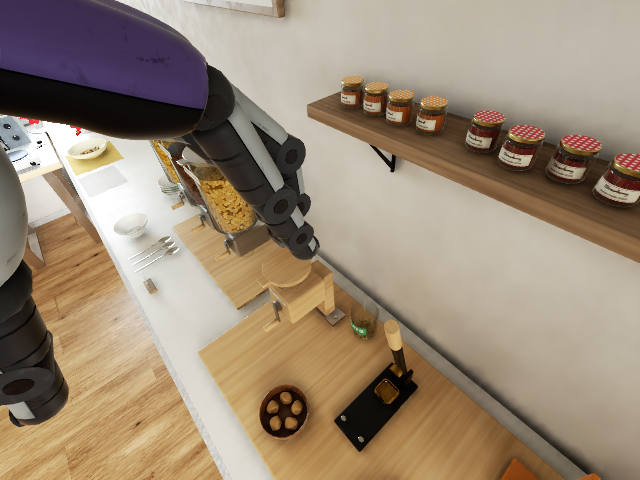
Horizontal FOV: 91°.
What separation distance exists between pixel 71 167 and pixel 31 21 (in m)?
2.29

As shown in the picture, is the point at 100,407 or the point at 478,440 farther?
the point at 100,407

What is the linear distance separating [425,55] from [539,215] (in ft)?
1.08

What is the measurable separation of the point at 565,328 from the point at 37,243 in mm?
3614

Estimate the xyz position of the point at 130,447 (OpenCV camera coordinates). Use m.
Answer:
(-0.954, 1.044, 1.590)

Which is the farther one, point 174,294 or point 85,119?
point 174,294

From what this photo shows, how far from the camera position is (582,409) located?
25.33 inches

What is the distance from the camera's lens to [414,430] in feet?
2.51

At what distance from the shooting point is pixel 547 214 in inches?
14.36

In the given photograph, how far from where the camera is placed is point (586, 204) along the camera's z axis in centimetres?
35.3

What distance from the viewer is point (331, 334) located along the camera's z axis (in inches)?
37.80

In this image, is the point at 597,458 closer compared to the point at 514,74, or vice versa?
the point at 514,74

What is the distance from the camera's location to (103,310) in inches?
86.84

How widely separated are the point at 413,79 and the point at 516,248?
0.36 meters

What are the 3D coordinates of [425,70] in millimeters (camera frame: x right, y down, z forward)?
(180, -289, 539)

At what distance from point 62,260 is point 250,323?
8.113ft

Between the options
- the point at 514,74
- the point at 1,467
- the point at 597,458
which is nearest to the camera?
the point at 514,74

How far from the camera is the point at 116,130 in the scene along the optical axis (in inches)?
4.90

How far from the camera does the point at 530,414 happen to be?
0.77 meters

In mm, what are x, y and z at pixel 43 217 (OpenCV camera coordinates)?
(-2580, -210, 2947)

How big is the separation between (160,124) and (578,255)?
604 mm

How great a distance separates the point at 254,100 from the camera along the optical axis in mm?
1043

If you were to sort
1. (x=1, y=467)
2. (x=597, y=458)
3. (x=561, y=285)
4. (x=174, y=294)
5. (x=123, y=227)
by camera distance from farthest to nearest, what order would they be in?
(x=1, y=467), (x=123, y=227), (x=174, y=294), (x=597, y=458), (x=561, y=285)
